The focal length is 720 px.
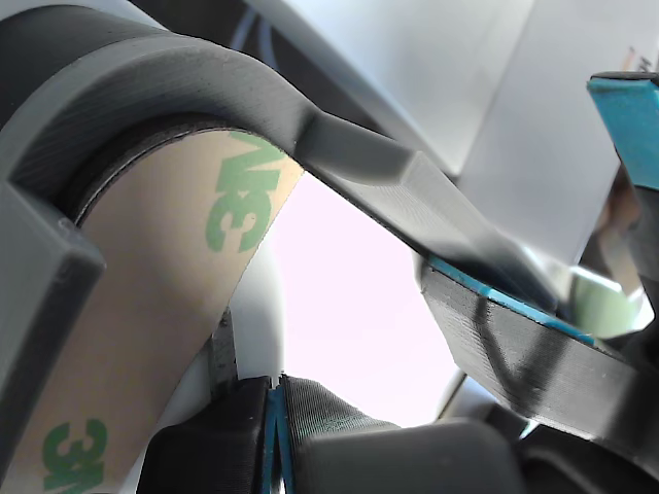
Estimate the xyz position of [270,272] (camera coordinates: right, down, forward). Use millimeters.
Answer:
(-12, 1, 116)

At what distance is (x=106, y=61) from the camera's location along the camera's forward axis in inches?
3.48

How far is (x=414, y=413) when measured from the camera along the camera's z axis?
179 mm

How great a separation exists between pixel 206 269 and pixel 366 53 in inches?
7.10

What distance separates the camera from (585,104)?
0.305 metres

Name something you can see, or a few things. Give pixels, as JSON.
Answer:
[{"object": "film", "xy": [155, 308]}]

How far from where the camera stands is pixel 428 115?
0.305m

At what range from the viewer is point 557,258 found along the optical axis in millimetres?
305

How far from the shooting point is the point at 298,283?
0.403 ft

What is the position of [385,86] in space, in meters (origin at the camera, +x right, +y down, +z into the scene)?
(0.018, -0.071, 0.278)

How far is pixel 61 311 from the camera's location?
0.070m

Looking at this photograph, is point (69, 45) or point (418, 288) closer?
point (69, 45)

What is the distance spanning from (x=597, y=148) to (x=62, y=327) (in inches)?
10.95

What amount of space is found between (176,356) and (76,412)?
1.9cm

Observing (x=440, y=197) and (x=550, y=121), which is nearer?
(x=440, y=197)

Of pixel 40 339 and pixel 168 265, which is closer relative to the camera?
pixel 40 339

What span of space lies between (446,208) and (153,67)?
5.4 centimetres

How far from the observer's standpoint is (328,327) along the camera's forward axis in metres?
0.135
